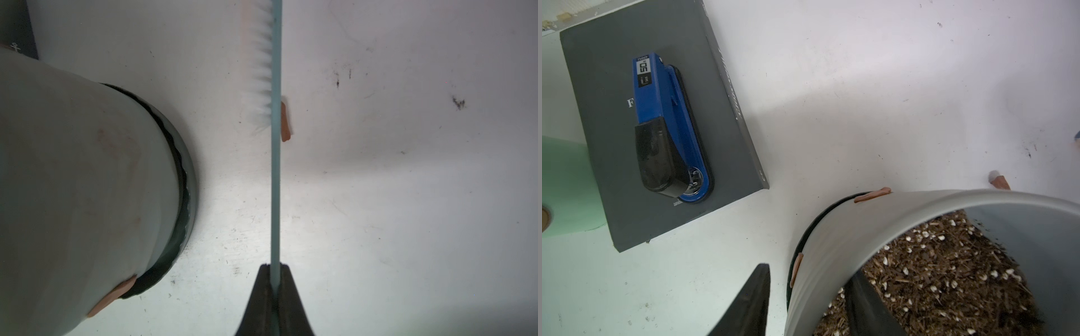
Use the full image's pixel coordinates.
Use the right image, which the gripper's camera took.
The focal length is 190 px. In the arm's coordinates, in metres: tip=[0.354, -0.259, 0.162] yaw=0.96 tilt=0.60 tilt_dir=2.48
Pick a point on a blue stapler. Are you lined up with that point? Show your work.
Blue stapler: pixel (669, 122)
Spot straight below the gripper: (803, 223)
Gap right in the image: about -0.130 m
Gap up in the image: about 0.100 m
Image right, in the arm's axes = (cos(yaw), sin(yaw)) = (cos(0.96), sin(0.96)) = (0.574, 0.819)
Image up, in the arm's axes = (-sin(yaw), cos(yaw)) = (-0.819, 0.574)
Move = gap right * image right + gap up * image up = -0.130 * (0.574, 0.819) + 0.100 * (-0.819, 0.574) = (-0.157, -0.049) m
New position = tip + move = (0.354, -0.259) + (-0.157, -0.049) = (0.197, -0.308) m
Distance to move = sqrt((-0.157)^2 + (-0.049)^2) = 0.164 m
Lined up (within 0.02 m)? 0.164 >= 0.02, so no
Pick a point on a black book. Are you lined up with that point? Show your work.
Black book: pixel (594, 87)
Spot straight below the gripper: (803, 223)
Gap right in the image: about -0.251 m
Gap up in the image: about 0.155 m
Image right, in the arm's axes = (cos(yaw), sin(yaw)) = (cos(0.96), sin(0.96)) = (0.574, 0.819)
Image up, in the arm's axes = (-sin(yaw), cos(yaw)) = (-0.819, 0.574)
Move = gap right * image right + gap up * image up = -0.251 * (0.574, 0.819) + 0.155 * (-0.819, 0.574) = (-0.271, -0.117) m
New position = tip + move = (0.354, -0.259) + (-0.271, -0.117) = (0.083, -0.376) m
Distance to move = sqrt((-0.271)^2 + (-0.117)^2) = 0.295 m
Lined up (within 0.02 m)? 0.295 >= 0.02, so no
